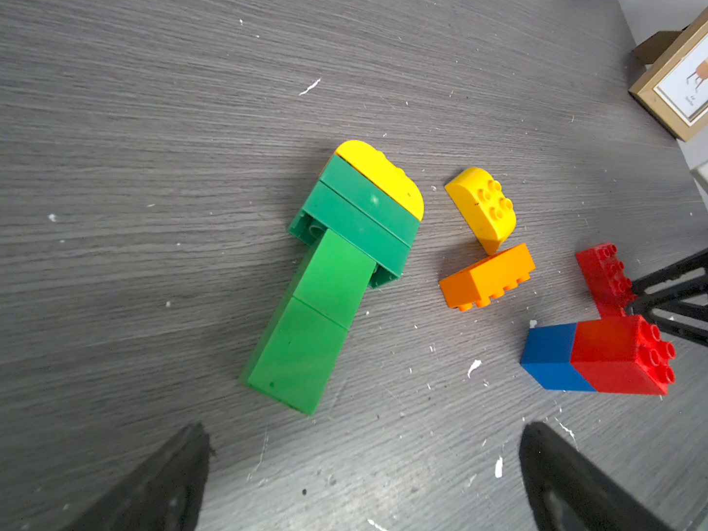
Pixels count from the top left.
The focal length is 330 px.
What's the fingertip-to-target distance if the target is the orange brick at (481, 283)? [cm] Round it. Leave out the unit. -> 14
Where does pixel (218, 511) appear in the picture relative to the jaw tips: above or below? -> below
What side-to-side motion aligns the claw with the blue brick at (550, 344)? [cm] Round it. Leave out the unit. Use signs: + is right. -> 14
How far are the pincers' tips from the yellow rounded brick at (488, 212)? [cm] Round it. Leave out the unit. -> 20
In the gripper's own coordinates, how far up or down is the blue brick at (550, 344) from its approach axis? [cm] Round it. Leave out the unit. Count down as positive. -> 7
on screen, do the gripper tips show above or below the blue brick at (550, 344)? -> below
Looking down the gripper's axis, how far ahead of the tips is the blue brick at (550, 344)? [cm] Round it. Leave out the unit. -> 12
